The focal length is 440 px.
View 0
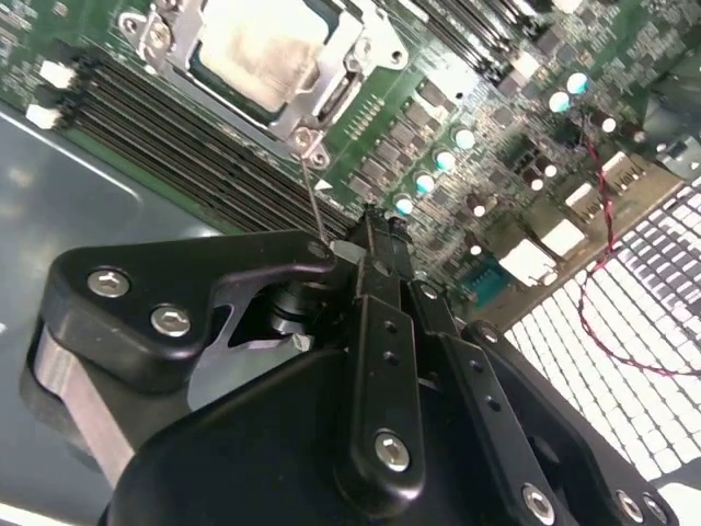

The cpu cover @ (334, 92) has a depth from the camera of 183 mm.
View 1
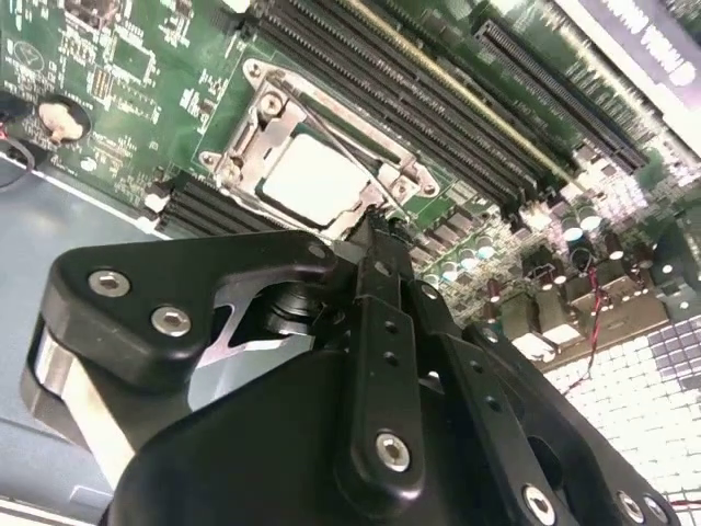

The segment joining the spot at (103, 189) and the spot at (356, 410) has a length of 230 mm.
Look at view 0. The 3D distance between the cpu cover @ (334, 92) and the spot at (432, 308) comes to 111 mm.
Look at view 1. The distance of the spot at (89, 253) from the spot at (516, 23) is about 151 mm.
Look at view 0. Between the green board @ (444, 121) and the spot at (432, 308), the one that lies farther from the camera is the green board @ (444, 121).
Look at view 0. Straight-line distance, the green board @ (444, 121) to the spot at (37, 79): 178 mm.
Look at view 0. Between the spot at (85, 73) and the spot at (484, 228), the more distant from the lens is the spot at (484, 228).
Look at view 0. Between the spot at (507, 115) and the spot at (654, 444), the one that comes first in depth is the spot at (654, 444).
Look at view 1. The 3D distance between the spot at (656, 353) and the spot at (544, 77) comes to 136 mm.
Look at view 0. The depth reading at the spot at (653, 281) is 161 mm.
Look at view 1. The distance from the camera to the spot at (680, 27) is 85 mm.
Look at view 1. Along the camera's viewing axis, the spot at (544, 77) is 151 mm out.
